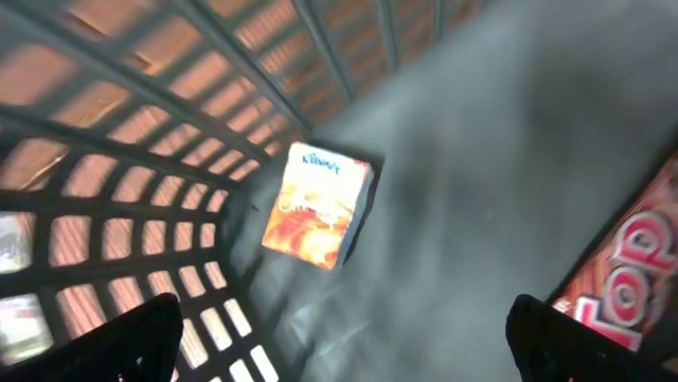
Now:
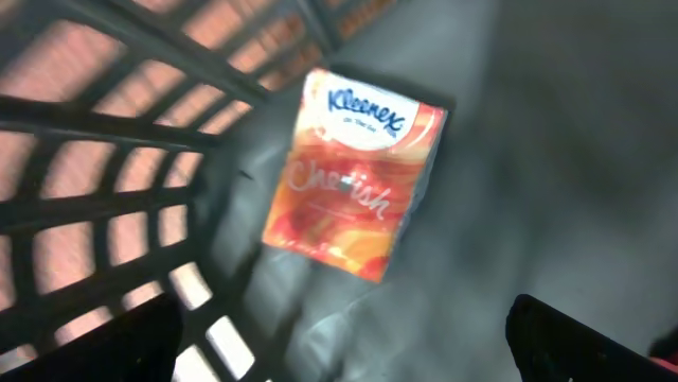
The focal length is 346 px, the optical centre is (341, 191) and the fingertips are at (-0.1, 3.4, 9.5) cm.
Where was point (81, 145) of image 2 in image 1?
[168, 178]
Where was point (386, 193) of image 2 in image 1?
[336, 212]
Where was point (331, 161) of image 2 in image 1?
[304, 194]
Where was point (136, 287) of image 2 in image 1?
[184, 266]
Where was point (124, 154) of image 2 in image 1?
[187, 186]
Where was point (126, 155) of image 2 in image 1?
[188, 186]
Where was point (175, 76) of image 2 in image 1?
[220, 146]
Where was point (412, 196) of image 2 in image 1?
[352, 214]
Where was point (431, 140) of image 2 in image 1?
[362, 180]
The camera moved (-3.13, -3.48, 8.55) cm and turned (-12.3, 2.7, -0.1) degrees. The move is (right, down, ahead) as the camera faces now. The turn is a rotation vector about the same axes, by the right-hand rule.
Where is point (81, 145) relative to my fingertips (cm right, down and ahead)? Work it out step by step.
In image 1: (168, 178)
Lens distortion: small
Without the rotation = (168, 178) rotated by (12.3, -2.7, 0.1) degrees = (141, 100)
Parallax in x = 141 - 81 = 60 px
Pixels from centre = 141 - 341 = -200 px
Depth = (focal length * move right - pixels from centre * move ahead) / parallax = (346 * (-3.13) - (-200) * 8.55) / 60 = (-1082.98 - (-1710)) / 60 = 627.02 / 60 = 10.5 cm
Right of the camera = (x - centre x) * depth / focal length = (81 - 341) * 10.5 / 346 = -7.9 cm
Down from the camera = (y - centre y) * depth / focal length = (145 - 191) * 10.5 / 346 = -1.4 cm
Offset = (right, down, depth) - fingertips = (-7.9, -1.4, 10.5) - (-0.1, 3.4, 9.5) = (-7.8, -4.8, 1.0) cm
Is that point where the fingertips would close? no
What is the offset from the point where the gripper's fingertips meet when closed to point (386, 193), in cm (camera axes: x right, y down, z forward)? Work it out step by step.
In image 1: (336, 212)
Lens distortion: small
Without the rotation = (336, 212) rotated by (12.3, -2.7, 0.1) degrees = (320, 137)
Parallax in x = 320 - 386 = -66 px
Pixels from centre = 320 - 341 = -21 px
Depth = (focal length * move right - pixels from centre * move ahead) / parallax = (346 * (-3.13) - (-21) * 8.55) / (-66) = (-1082.98 - (-179.55)) / (-66) = -903.43 / (-66) = 13.7 cm
Right of the camera = (x - centre x) * depth / focal length = (386 - 341) * 13.7 / 346 = 1.8 cm
Down from the camera = (y - centre y) * depth / focal length = (193 - 191) * 13.7 / 346 = 0.1 cm
Offset = (right, down, depth) - fingertips = (1.8, 0.1, 13.7) - (-0.1, 3.4, 9.5) = (1.9, -3.3, 4.2) cm
Is that point where the fingertips would close? no
